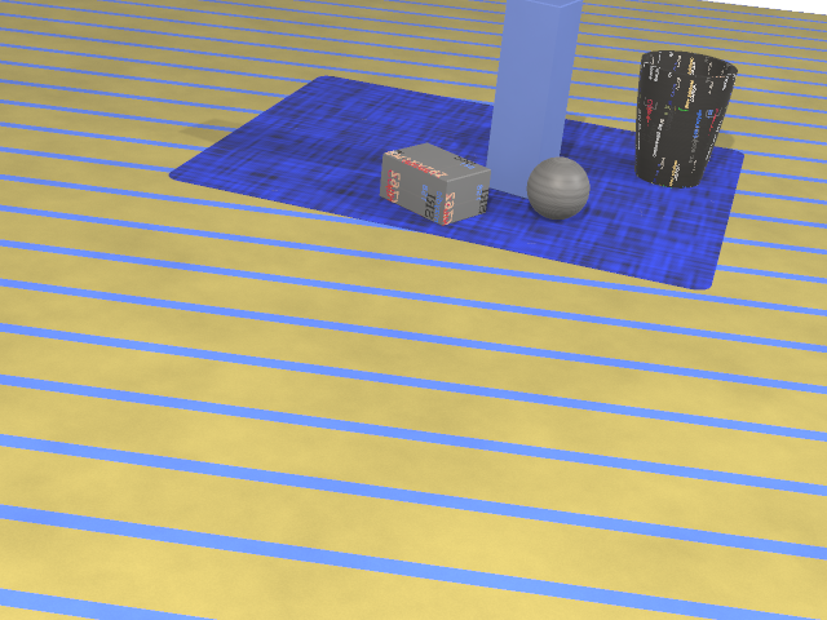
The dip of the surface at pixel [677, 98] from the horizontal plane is 85°.
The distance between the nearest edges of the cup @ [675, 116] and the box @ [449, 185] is 0.15 m.
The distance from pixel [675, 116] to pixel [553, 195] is 0.14 m.
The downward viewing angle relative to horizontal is 27°.
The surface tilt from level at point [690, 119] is 84°.
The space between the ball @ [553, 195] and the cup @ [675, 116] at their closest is 0.09 m.
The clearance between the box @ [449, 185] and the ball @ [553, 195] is 0.03 m.
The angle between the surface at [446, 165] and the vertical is 90°.
